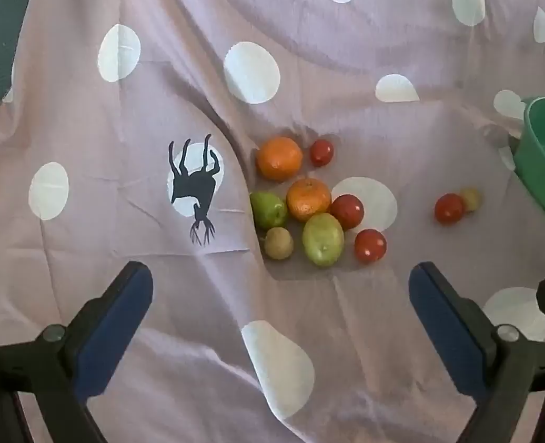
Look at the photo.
Operator: What's farther from the viewpoint: point (x=152, y=314) or point (x=435, y=139)? Reply in plain English.
Robot: Farther: point (x=435, y=139)
Operator: What's farther from the viewpoint: point (x=73, y=34) or point (x=407, y=312)? Reply in plain English.
Robot: Farther: point (x=73, y=34)
Operator: What's farther from the viewpoint: point (x=50, y=17) or point (x=356, y=425)? Reply in plain English.
Robot: Farther: point (x=50, y=17)
Operator: What distance is point (x=46, y=142) from the camera at? Reply in plain English.
Robot: About 32.3 cm from the camera.
Operator: What's the spatial distance between point (x=435, y=139) and point (x=407, y=312)? Reply in plain English.
Robot: approx 21.2 cm
